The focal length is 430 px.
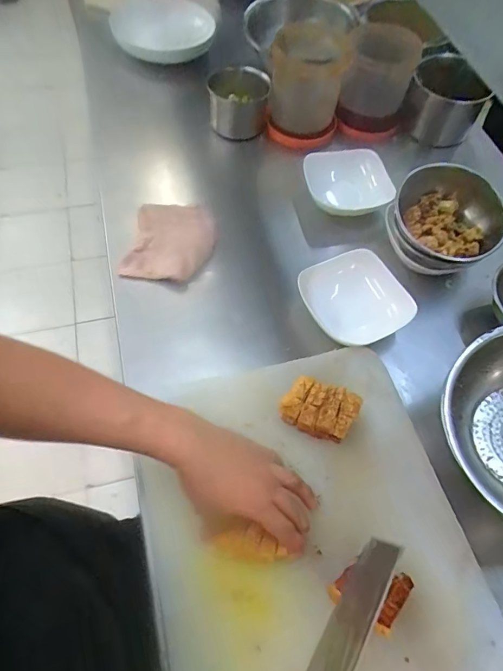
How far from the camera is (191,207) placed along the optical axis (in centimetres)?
71.4

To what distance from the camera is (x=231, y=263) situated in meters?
0.68

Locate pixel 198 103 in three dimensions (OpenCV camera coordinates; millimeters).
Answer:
(-129, -563, 1031)

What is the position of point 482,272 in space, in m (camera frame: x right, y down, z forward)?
(0.389, -0.107, 0.718)

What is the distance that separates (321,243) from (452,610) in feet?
1.85

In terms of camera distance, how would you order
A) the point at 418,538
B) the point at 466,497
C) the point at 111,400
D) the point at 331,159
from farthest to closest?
the point at 331,159
the point at 466,497
the point at 418,538
the point at 111,400

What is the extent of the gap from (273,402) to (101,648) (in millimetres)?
310

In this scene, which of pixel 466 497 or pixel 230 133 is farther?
pixel 230 133

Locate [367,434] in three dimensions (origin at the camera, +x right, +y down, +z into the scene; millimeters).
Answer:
(150, 128, 549)

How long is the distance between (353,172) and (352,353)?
1.161 ft

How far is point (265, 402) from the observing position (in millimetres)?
555

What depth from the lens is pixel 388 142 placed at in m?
0.90

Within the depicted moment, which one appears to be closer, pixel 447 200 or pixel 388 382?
pixel 388 382

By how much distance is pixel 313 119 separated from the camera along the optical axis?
0.85m

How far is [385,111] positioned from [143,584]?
36.30 inches

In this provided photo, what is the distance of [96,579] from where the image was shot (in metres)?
0.42

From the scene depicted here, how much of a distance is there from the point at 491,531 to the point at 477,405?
0.18m

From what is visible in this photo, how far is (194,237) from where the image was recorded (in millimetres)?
691

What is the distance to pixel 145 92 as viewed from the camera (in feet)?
3.26

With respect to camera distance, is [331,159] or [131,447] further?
[331,159]

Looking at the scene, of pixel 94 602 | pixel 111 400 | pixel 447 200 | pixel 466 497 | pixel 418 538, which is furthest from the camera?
pixel 447 200

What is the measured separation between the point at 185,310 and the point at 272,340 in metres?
0.14

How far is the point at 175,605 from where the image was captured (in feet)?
1.47
